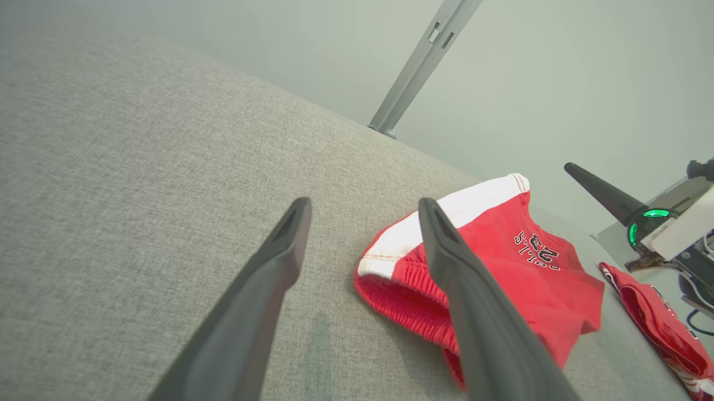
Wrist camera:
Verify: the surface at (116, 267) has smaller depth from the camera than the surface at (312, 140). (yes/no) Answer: Yes.
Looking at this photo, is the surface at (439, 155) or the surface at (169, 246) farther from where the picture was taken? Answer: surface at (439, 155)
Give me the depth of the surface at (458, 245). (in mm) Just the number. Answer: 82
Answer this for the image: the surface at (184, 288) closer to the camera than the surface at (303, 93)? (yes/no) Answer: Yes.
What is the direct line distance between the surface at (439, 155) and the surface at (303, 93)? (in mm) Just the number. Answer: 409
